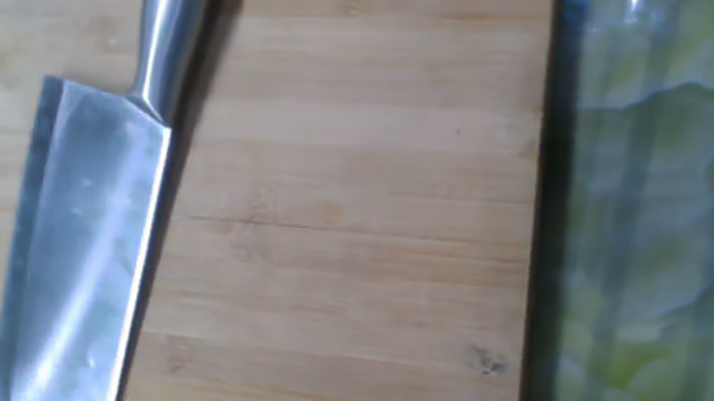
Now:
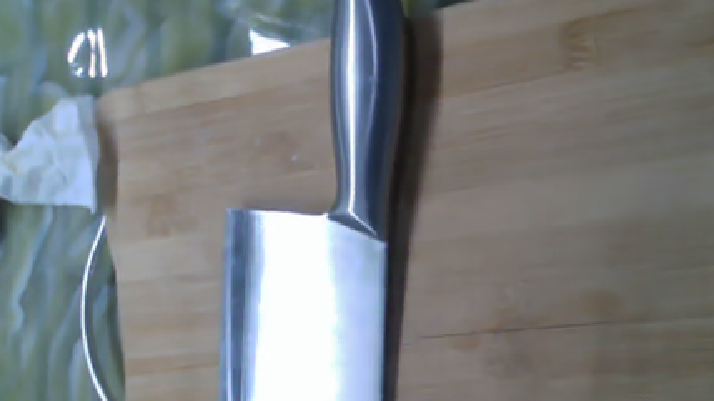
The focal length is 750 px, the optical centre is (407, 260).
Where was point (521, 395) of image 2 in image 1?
[256, 276]
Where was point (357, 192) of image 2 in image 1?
[152, 81]
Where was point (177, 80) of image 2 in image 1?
out of view
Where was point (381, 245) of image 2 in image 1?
[166, 132]
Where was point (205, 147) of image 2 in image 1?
[39, 17]
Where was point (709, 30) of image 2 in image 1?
[451, 7]
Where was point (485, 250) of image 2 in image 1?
[251, 152]
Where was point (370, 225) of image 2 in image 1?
[158, 112]
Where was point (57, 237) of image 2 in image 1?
out of view
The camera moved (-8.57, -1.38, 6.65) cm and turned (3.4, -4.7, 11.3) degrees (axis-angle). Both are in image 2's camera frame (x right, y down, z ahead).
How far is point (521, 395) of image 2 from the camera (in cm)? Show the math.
Match in image 1: (256, 276)
Lens distortion: small
Corrected for the turn = (256, 276) rotated by (-3.4, 4.7, -11.3) degrees = (329, 343)
Shift in x = 329 - 521 = -192 px
Pixels from centre = 329 - 407 = -78 px
Depth = (focal length * move right - pixels from centre * move ahead) / shift = (750 * (-8.57) - (-78) * 6.65) / (-192) = (-6427.5 - (-518.7)) / (-192) = -5908.8 / (-192) = 30.8 cm
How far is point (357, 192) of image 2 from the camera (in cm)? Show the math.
Match in image 1: (152, 81)
Lens distortion: small
Corrected for the turn = (152, 81) rotated by (-3.4, 4.7, -11.3) degrees = (196, 176)
Shift in x = 196 - 357 = -161 px
Pixels from centre = 196 - 407 = -211 px
Depth = (focal length * move right - pixels from centre * move ahead) / shift = (750 * (-8.57) - (-211) * 6.65) / (-161) = (-6427.5 - (-1403.15)) / (-161) = -5024.35 / (-161) = 31.2 cm
